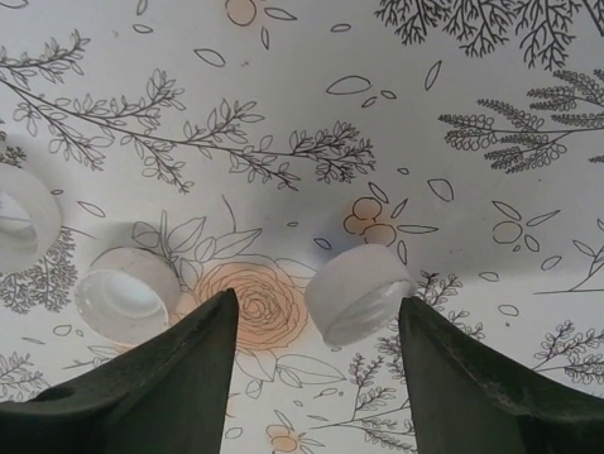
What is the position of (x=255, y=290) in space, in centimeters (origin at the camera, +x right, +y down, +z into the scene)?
(-1.5, 2.1, 16.5)

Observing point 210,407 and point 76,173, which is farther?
point 76,173

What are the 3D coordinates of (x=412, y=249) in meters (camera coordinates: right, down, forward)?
(0.033, 0.007, 0.149)

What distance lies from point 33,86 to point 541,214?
145 mm

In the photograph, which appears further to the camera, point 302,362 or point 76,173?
point 302,362

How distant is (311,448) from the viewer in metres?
0.203

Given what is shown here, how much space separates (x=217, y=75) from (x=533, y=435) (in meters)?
0.110

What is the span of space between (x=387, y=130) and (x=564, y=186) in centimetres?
5.1

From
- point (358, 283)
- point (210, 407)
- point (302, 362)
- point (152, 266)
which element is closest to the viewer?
point (210, 407)

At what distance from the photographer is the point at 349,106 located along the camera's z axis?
130mm

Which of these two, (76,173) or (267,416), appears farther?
(267,416)

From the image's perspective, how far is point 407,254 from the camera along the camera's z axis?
0.493 feet

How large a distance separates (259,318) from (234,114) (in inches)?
2.79

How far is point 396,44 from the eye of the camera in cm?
12.1

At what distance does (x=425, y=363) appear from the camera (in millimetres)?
107

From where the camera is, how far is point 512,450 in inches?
2.29

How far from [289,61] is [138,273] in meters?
0.077

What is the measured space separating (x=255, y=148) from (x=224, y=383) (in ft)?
0.209

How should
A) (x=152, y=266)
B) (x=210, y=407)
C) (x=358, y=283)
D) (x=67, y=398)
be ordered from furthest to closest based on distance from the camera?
(x=152, y=266), (x=358, y=283), (x=210, y=407), (x=67, y=398)

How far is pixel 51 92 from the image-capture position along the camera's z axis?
139 mm

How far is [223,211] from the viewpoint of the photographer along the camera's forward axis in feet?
0.496

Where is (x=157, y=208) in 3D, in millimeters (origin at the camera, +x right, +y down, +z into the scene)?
(-44, -6, 153)

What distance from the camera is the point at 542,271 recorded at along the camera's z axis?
0.482 ft
